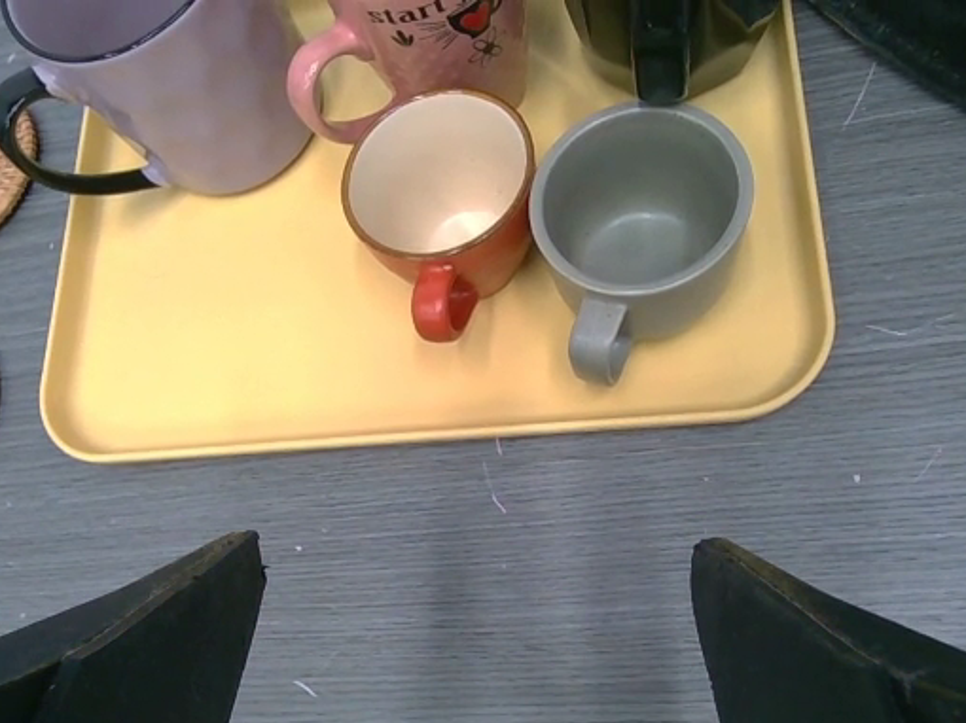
How far is the tiny grey cup near x=643, y=193 from where the picture was taken (centimeters)? Number only.
26.0

How distant is the pink cup near x=429, y=46 from the gripper fingertips (centimeters)? Number only.
18.1

What lateral offset separates the tiny grey cup near x=643, y=193 from the gripper's fingertips (centimeters)? Number only. Count right as positive.
5.8

